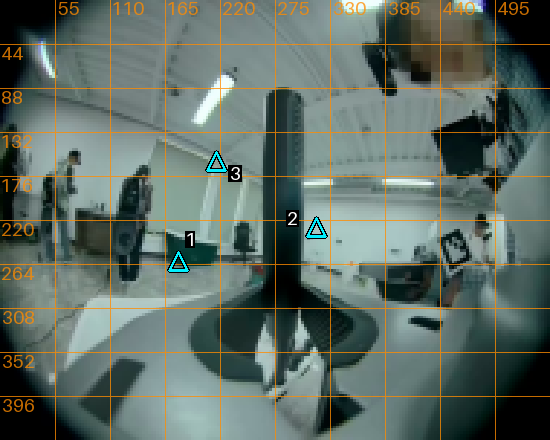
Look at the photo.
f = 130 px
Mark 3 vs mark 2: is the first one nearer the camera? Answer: Yes.
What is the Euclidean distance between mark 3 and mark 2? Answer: The straight-line distance between mark 3 and mark 2 is 3.9 metres.
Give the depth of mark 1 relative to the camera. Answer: The z-distance from the camera to mark 1 is 2.2 metres.
